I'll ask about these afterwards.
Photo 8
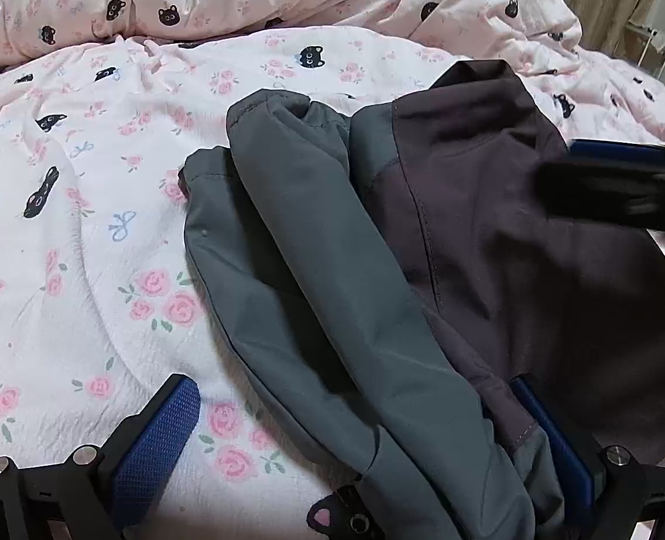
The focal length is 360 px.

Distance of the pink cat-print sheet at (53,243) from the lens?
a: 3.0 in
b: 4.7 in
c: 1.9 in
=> b
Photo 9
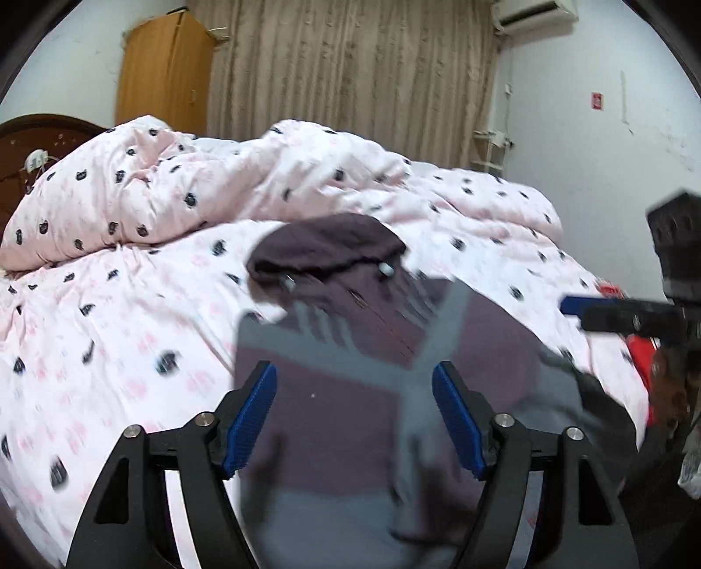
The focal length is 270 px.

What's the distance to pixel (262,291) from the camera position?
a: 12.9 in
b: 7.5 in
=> a
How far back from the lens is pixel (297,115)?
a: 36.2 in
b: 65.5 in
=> b
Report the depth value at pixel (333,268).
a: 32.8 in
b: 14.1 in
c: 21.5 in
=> b
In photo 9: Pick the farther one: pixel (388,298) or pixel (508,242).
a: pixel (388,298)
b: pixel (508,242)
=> b
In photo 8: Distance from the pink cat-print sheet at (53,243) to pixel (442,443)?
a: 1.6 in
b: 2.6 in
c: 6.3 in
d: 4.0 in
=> c
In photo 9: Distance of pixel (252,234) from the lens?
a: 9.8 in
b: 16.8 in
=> b
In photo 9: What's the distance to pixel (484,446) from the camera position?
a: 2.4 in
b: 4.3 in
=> a
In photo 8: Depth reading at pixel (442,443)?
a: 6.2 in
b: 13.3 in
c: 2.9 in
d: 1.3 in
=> c
